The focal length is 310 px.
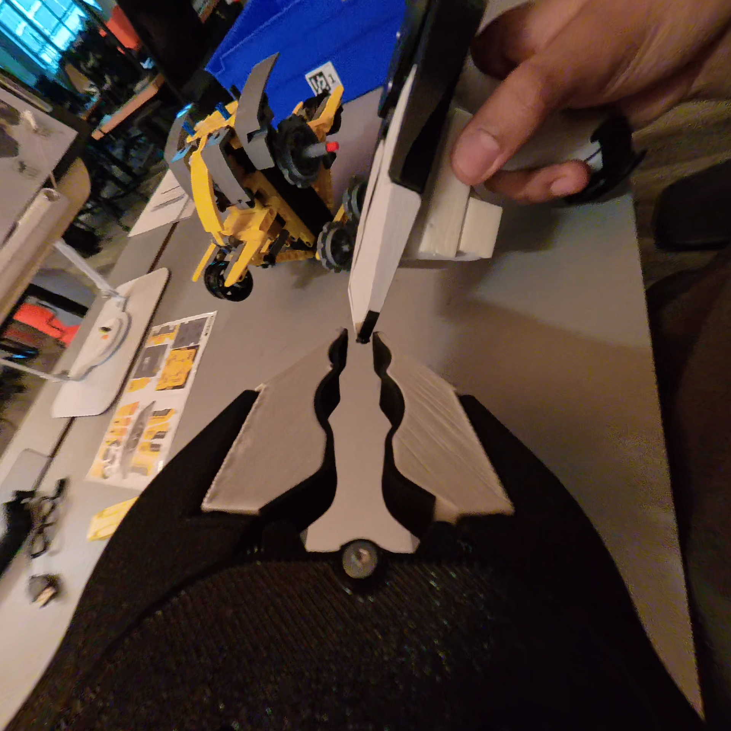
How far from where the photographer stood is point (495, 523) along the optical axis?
6.2cm

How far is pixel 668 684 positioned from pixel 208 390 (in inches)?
12.62

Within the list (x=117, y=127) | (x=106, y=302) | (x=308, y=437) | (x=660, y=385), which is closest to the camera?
(x=308, y=437)

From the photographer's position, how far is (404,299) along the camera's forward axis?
23.0 cm

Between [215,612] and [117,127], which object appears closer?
[215,612]

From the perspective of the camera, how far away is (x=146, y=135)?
1.922 m

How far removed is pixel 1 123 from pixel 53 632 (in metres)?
0.480

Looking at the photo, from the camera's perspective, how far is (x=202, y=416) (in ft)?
0.932

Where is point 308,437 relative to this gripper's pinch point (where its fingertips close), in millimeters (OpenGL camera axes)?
(-15, -33, 72)

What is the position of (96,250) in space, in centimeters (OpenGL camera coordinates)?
(-308.4, 131.9, -351.2)

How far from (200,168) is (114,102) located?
256.8 cm

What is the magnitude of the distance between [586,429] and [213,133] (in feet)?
0.921

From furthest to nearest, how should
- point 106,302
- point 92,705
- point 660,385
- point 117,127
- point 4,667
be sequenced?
point 117,127
point 106,302
point 4,667
point 660,385
point 92,705

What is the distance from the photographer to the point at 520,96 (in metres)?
0.105

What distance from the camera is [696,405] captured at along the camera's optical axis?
132mm

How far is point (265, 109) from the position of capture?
0.188 m

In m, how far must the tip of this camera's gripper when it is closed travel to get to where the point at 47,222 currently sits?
0.388

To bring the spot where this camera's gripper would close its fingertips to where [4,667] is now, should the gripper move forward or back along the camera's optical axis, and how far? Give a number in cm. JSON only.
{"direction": "forward", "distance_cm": 11.9}

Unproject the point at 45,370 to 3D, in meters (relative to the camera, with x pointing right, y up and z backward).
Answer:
(-2.867, -0.043, -2.744)

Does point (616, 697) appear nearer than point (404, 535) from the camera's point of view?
Yes

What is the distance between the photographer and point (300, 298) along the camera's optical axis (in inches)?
11.35

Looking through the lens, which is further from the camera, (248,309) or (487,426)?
(248,309)

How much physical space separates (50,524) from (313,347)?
0.352m

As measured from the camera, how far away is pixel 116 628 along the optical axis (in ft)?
0.155

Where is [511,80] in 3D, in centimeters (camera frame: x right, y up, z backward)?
(5.0, 9.8, -10.6)

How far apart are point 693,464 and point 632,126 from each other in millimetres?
155

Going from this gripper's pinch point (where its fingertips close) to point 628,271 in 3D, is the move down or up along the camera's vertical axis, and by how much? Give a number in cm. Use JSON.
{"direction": "up", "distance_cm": 3.6}
